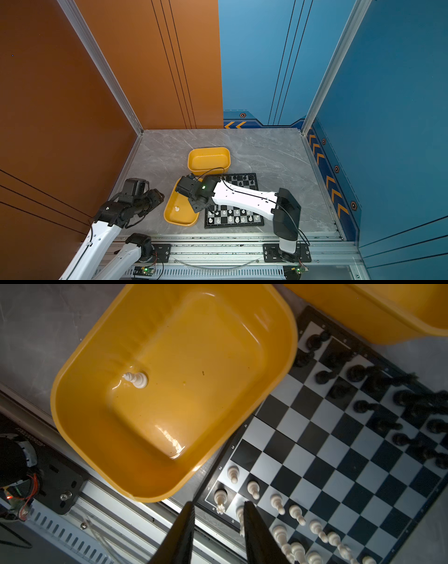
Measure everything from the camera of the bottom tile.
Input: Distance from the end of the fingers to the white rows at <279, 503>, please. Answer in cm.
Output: Around 14.4 centimeters
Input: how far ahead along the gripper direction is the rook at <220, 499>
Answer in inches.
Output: Around 3.1 inches
